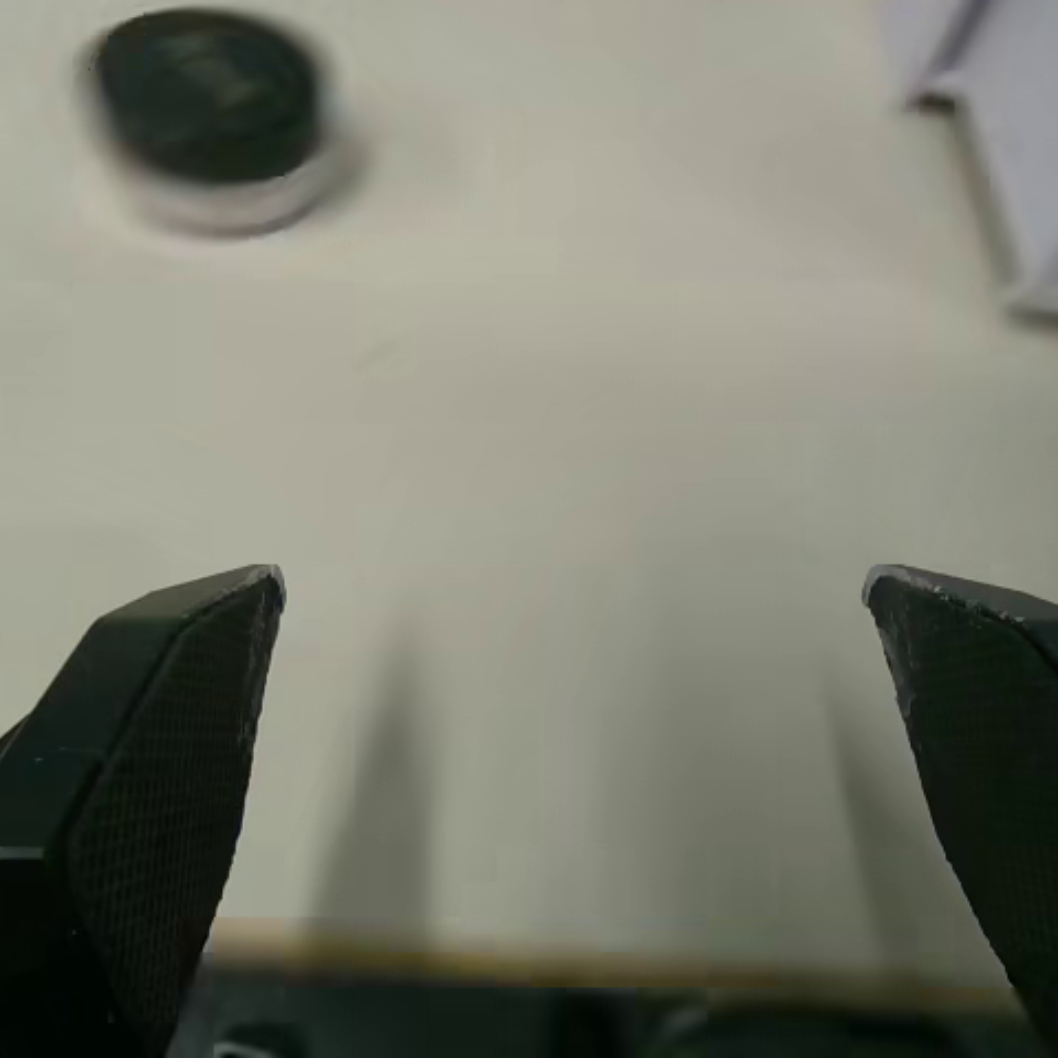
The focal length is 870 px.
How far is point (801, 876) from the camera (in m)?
0.13
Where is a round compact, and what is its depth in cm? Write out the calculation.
Location: (210, 98)
Edge pixels: (108, 140), (323, 100)
Size in pixels = √((323 − 108)² + (140 − 100)²) = 219 px
Actual size ≈ 4.6 cm
Depth = focal length × actual size / size in pixels = 870 × 4.6 / 219 = 18.3 cm
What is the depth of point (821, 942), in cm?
12.7
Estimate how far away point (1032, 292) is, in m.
0.20
